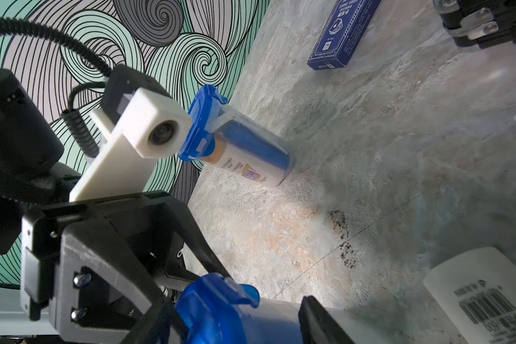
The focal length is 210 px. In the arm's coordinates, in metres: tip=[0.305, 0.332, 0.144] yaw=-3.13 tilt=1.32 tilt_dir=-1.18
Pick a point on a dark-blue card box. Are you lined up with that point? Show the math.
Dark-blue card box: pixel (341, 29)
Where the gripper would land if lowered vertically: (247, 310)
Error right in the image ≈ 0.084 m
Error up in the image ≈ 0.293 m
Image right, in the arm's axes = (cos(yaw), sin(yaw)) = (cos(-3.13), sin(-3.13)) = (-1.000, -0.012)
Image up, in the arm's axes = (-sin(yaw), cos(yaw)) = (0.012, -1.000)
Move = error right × image right + error up × image up = 0.084 × (-1.000, -0.012) + 0.293 × (0.012, -1.000) = (-0.080, -0.294) m
Target = tip + move = (0.305, 0.332) + (-0.080, -0.294) = (0.225, 0.038) m
Length of the move = √((-0.080)² + (-0.294)²) = 0.305 m
Lined up (within 0.02 m)? 0.305 ≥ 0.02, so no
